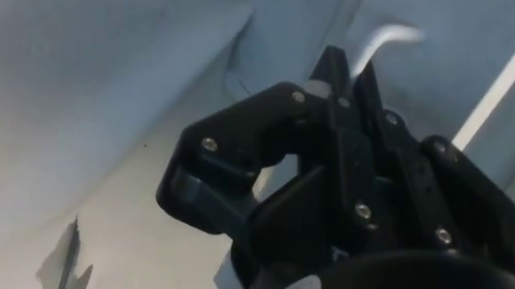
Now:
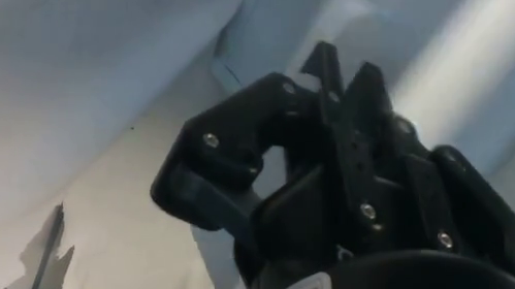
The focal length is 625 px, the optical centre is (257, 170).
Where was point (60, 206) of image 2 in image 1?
[74, 225]
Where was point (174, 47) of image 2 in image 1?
[181, 62]
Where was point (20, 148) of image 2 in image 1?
[28, 165]
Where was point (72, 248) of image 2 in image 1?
[90, 267]
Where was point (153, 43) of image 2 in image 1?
[159, 58]
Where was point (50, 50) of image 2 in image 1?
[52, 66]
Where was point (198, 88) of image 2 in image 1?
[212, 103]
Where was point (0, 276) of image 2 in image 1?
out of view
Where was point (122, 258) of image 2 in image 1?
[145, 278]
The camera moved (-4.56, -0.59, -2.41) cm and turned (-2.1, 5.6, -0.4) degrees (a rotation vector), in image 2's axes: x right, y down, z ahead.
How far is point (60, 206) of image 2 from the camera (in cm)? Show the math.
Match in image 1: (74, 225)
Lens distortion: small
Corrected for the turn = (74, 225) rotated by (2.1, -5.6, 0.4) degrees = (6, 202)
Parallax in x = 6 − 60 = -54 px
Pixels from centre = 6 − 257 = -251 px
Depth = (focal length × move right − pixels from centre × move ahead) / parallax = (625 × (-4.56) − (-251) × (-2.41)) / (-54) = (-2850 − 604.91) / (-54) = -3454.91 / (-54) = 64.0 cm
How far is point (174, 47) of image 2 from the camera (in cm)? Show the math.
Match in image 1: (181, 62)
Lens distortion: small
Corrected for the turn = (181, 62) rotated by (2.1, -5.6, 0.4) degrees = (118, 35)
Parallax in x = 118 − 174 = -56 px
Pixels from centre = 118 − 257 = -139 px
Depth = (focal length × move right − pixels from centre × move ahead) / parallax = (625 × (-4.56) − (-139) × (-2.41)) / (-56) = (-2850 − 334.99) / (-56) = -3184.99 / (-56) = 56.9 cm
